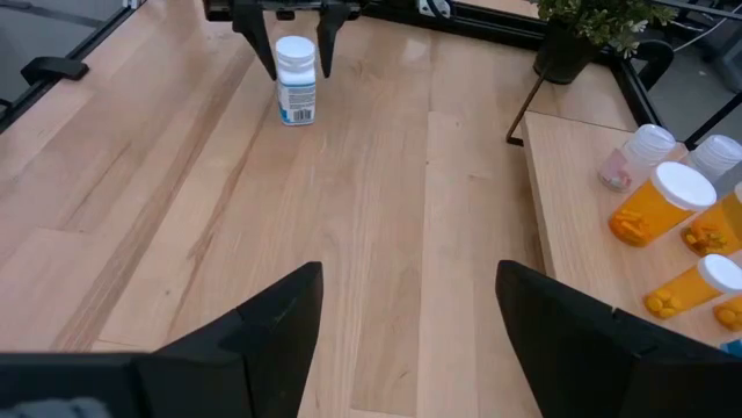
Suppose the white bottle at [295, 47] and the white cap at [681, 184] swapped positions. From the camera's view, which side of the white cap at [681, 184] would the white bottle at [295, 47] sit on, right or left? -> right
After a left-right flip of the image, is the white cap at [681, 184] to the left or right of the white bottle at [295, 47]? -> left
